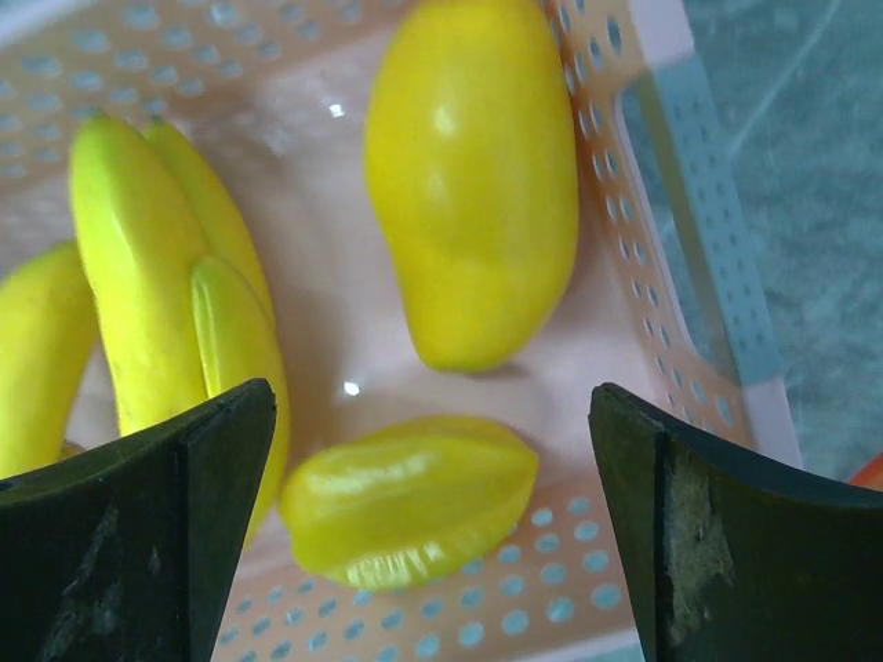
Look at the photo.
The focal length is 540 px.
How far must the arm move sideways so the gripper is aligned with the basket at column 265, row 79 (m)? left by 0.066
How far to go forward till I'm level with the basket (m)? Leave out the unit. 0.113
